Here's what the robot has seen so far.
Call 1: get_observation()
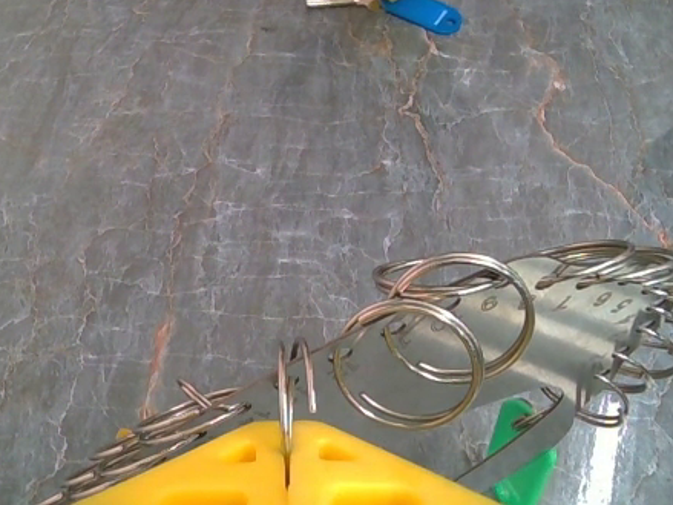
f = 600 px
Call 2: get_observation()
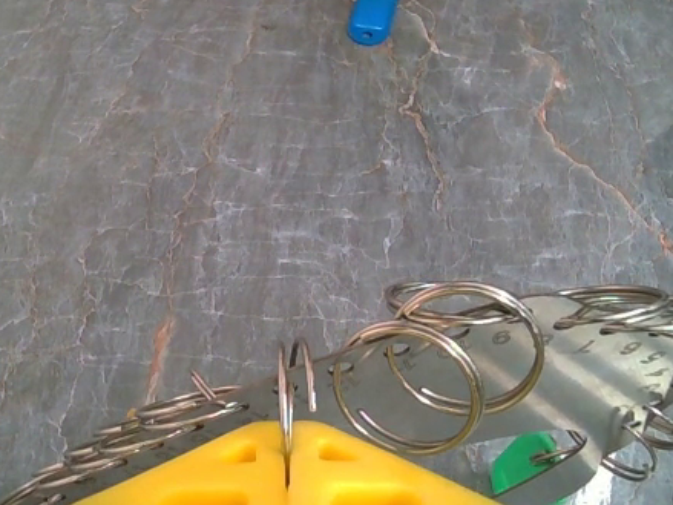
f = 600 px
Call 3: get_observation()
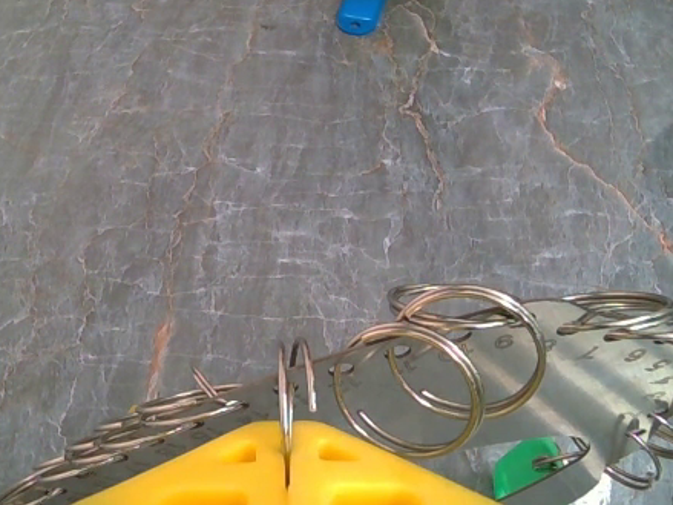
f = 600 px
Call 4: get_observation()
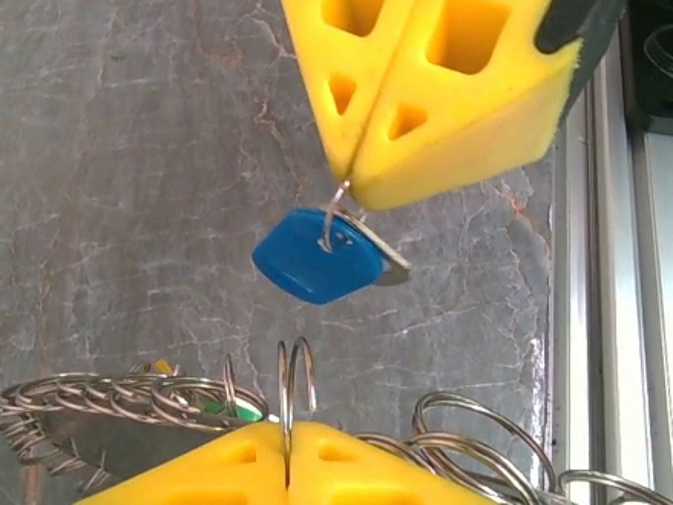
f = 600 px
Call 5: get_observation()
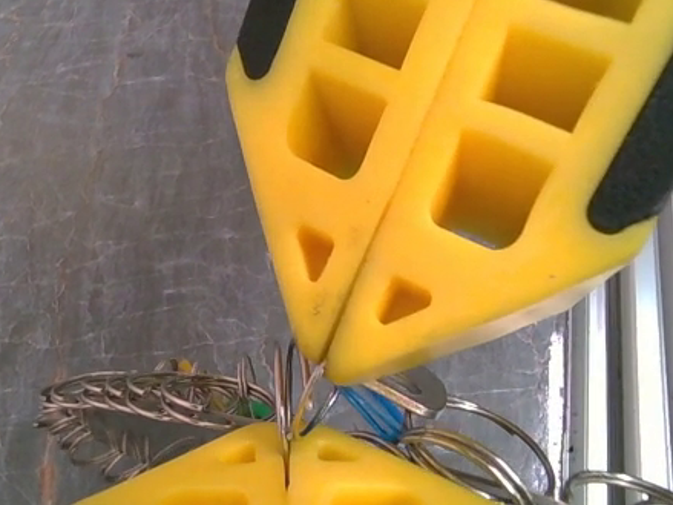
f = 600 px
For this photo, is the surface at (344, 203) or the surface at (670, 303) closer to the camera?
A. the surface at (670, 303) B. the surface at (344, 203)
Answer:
B
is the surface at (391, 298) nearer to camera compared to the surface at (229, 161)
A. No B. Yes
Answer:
B
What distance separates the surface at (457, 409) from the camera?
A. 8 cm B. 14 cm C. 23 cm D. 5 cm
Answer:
C
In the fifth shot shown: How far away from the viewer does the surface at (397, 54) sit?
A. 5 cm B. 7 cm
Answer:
B
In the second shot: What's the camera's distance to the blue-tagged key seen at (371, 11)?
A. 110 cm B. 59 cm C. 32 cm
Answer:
C
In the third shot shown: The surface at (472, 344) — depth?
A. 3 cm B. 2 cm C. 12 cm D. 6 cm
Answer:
C
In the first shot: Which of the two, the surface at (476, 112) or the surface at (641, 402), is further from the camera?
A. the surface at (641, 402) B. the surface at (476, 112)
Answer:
B
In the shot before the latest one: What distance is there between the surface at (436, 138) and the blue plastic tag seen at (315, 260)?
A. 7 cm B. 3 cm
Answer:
B
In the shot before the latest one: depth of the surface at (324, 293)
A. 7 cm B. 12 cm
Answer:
B
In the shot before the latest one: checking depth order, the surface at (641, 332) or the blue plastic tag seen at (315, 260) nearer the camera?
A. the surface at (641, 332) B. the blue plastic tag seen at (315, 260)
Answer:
B
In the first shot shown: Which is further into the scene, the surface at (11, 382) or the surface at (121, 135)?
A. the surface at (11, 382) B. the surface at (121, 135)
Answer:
B
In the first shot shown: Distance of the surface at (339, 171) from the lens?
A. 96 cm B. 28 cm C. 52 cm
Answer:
B
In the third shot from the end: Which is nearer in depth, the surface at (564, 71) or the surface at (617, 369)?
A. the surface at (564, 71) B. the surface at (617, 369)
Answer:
B
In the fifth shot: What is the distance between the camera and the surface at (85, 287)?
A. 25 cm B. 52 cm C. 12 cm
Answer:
A
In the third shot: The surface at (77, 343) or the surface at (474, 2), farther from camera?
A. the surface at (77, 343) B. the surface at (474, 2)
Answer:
B
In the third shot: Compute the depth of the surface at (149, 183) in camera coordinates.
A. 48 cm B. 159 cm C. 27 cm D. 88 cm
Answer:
C
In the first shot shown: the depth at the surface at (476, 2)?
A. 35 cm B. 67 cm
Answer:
A
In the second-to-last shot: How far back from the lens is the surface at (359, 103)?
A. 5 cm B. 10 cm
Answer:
B
